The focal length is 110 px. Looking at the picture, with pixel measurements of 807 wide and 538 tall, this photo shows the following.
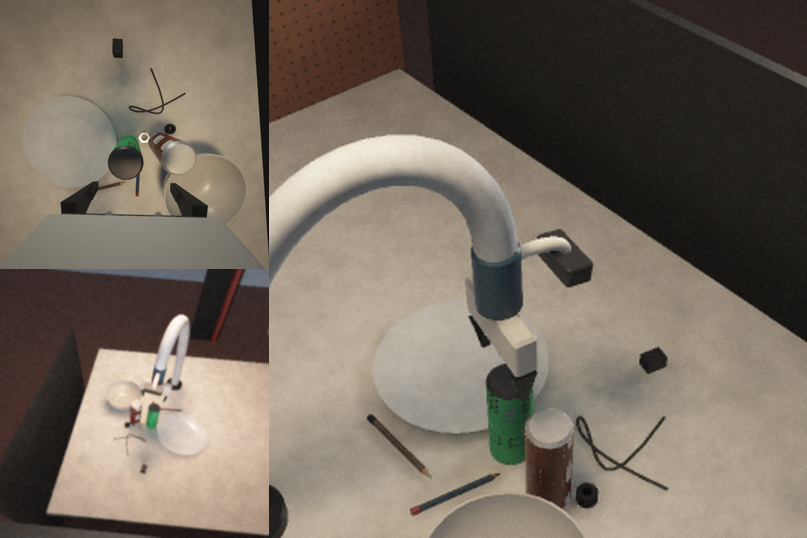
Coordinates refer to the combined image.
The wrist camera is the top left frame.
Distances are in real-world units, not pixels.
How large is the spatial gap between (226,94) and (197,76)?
0.089 meters

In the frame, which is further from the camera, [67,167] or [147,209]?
[147,209]

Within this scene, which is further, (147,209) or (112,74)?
(147,209)

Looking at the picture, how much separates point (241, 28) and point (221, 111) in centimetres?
20.2

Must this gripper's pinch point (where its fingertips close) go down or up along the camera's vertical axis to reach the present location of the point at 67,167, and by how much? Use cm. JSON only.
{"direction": "down", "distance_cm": 2.9}

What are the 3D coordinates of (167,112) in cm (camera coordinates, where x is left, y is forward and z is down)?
(-8.6, 28.2, -5.6)

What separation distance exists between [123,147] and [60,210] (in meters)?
0.315

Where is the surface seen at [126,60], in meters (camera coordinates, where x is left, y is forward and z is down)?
(0.019, 0.264, -0.181)

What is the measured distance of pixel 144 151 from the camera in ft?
0.958

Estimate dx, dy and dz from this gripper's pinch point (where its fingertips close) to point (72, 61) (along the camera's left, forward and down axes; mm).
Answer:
(149, 137, -237)

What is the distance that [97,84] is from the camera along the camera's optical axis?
269 millimetres

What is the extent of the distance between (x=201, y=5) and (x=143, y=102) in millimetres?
261

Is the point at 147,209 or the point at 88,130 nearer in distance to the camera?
the point at 88,130

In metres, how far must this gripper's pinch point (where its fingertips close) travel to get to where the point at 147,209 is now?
0.247

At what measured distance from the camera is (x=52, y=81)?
0.873 feet

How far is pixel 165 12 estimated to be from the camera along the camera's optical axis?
25.4 cm

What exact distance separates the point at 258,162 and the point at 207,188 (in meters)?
0.161

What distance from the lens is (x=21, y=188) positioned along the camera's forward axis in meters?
0.296

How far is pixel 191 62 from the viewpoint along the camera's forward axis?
0.880ft

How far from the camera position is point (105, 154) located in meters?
0.279

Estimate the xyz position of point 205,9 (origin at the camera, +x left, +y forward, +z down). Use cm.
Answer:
(-16.8, 25.5, -29.4)

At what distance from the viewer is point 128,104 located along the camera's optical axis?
0.908 ft

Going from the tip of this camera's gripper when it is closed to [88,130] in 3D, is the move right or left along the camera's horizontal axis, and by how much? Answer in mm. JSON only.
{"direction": "left", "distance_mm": 118}

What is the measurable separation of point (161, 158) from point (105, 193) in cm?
22.8

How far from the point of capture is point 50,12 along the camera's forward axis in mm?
249
